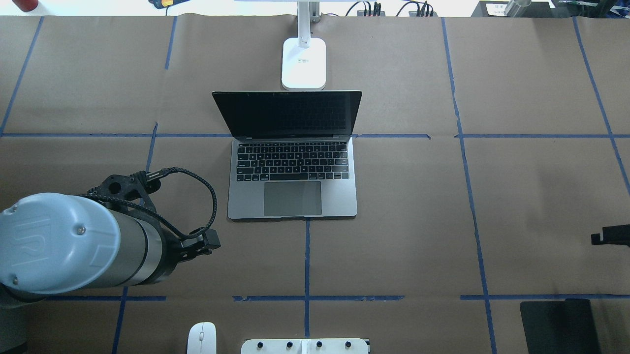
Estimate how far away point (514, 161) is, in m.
0.88
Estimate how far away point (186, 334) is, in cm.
72.1
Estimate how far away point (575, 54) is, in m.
0.99
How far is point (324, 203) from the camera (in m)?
0.82
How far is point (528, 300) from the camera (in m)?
0.76
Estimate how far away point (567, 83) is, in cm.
96.8
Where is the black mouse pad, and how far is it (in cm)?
(569, 326), 73.8 cm
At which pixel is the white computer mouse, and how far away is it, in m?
(202, 336), 0.707 m
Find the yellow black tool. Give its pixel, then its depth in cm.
(160, 4), 119.1 cm
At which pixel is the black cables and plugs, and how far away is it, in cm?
(424, 10), 113.5 cm
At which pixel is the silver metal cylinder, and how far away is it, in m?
(513, 7), 1.076 m
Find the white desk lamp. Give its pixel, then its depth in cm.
(303, 57), 96.0 cm
